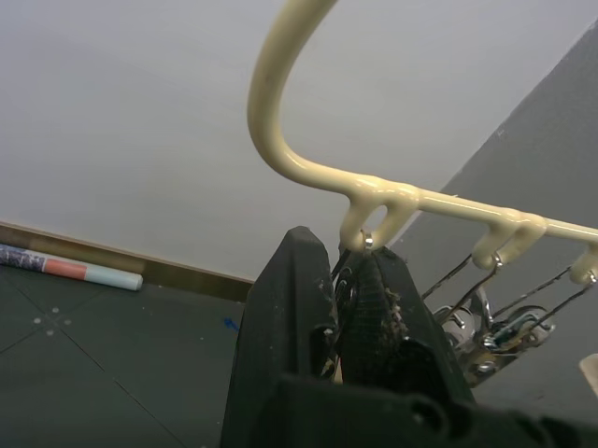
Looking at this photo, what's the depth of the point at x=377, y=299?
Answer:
It's about 7.1 centimeters away.
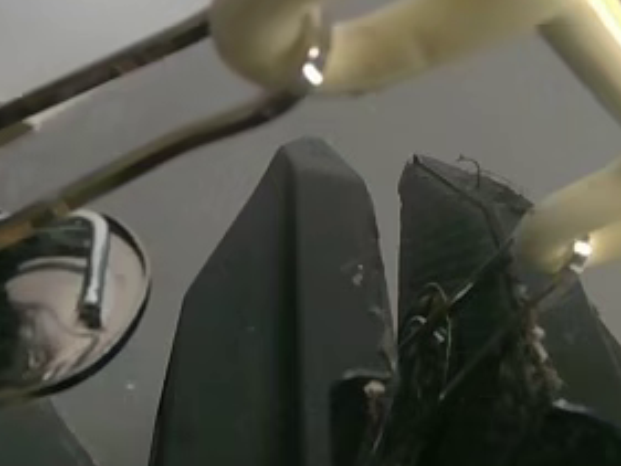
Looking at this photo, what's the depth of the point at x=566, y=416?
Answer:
It's about 6.8 centimeters away.
